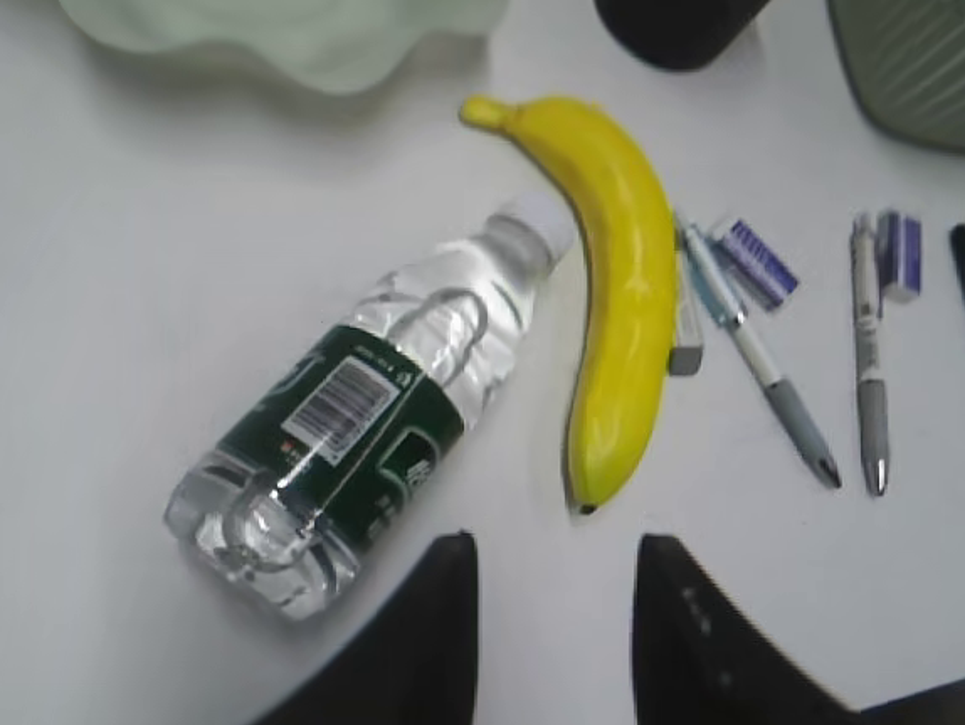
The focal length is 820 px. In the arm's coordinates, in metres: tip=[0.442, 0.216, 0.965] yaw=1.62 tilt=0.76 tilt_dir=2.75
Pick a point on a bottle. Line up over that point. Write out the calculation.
Bottle: pixel (296, 492)
Going straight down, the gripper lands at: (340, 623)
Error right in the image ≈ -0.024 m
Error up in the image ≈ 0.036 m
Image right, in the arm's axes = (cos(yaw), sin(yaw)) = (cos(1.62), sin(1.62)) = (-0.049, 0.999)
Image up, in the arm's axes = (-sin(yaw), cos(yaw)) = (-0.999, -0.049)
Move = error right * image right + error up * image up = -0.024 * (-0.049, 0.999) + 0.036 * (-0.999, -0.049) = (-0.035, -0.026) m
Goal = tip + move = (0.442, 0.216) + (-0.035, -0.026) = (0.407, 0.190) m
Length of the move = sqrt((-0.035)^2 + (-0.026)^2) = 0.044 m
Lined up already (within 0.02 m)? 0.044 >= 0.02, so no
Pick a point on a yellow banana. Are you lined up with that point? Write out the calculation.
Yellow banana: pixel (580, 147)
Going straight down, the gripper lands at: (340, 623)
Error right in the image ≈ 0.085 m
Error up in the image ≈ 0.202 m
Image right, in the arm's axes = (cos(yaw), sin(yaw)) = (cos(1.62), sin(1.62)) = (-0.049, 0.999)
Image up, in the arm's axes = (-sin(yaw), cos(yaw)) = (-0.999, -0.049)
Move = error right * image right + error up * image up = 0.085 * (-0.049, 0.999) + 0.202 * (-0.999, -0.049) = (-0.206, 0.075) m
Goal = tip + move = (0.442, 0.216) + (-0.206, 0.075) = (0.236, 0.291) m
Length of the move = sqrt((-0.206)^2 + 0.075^2) = 0.219 m
Lined up (within 0.02 m)? 0.219 >= 0.02, so no
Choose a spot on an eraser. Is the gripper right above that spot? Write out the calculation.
Eraser: pixel (764, 276)
Going straight down, the gripper lands at: (340, 623)
Error right in the image ≈ 0.187 m
Error up in the image ≈ 0.161 m
Image right, in the arm's axes = (cos(yaw), sin(yaw)) = (cos(1.62), sin(1.62)) = (-0.049, 0.999)
Image up, in the arm's axes = (-sin(yaw), cos(yaw)) = (-0.999, -0.049)
Move = error right * image right + error up * image up = 0.187 * (-0.049, 0.999) + 0.161 * (-0.999, -0.049) = (-0.170, 0.179) m
Goal = tip + move = (0.442, 0.216) + (-0.170, 0.179) = (0.272, 0.395) m
Length of the move = sqrt((-0.170)^2 + 0.179^2) = 0.247 m
Lined up (within 0.02 m)? 0.247 >= 0.02, so no
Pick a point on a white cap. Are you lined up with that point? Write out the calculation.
White cap: pixel (540, 211)
Going straight down, the gripper lands at: (340, 623)
Error right in the image ≈ 0.071 m
Error up in the image ≈ 0.173 m
Image right, in the arm's axes = (cos(yaw), sin(yaw)) = (cos(1.62), sin(1.62)) = (-0.049, 0.999)
Image up, in the arm's axes = (-sin(yaw), cos(yaw)) = (-0.999, -0.049)
Move = error right * image right + error up * image up = 0.071 * (-0.049, 0.999) + 0.173 * (-0.999, -0.049) = (-0.176, 0.062) m
Goal = tip + move = (0.442, 0.216) + (-0.176, 0.062) = (0.266, 0.278) m
Length of the move = sqrt((-0.176)^2 + 0.062^2) = 0.187 m
Lined up (within 0.02 m)? 0.187 >= 0.02, so no
